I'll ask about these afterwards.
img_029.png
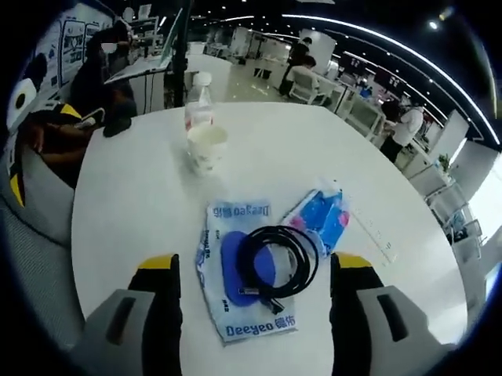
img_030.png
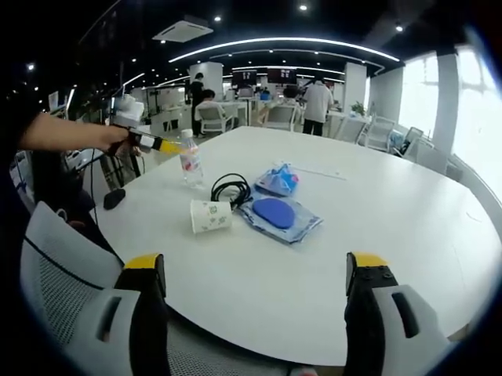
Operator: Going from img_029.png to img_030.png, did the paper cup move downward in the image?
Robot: Yes.
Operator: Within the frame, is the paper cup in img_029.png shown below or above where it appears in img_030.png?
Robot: Above.
